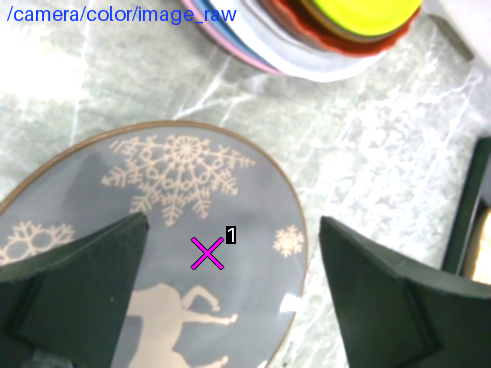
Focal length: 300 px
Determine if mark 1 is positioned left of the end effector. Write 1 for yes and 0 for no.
1
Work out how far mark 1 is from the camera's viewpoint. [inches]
It's 8.3 in away.
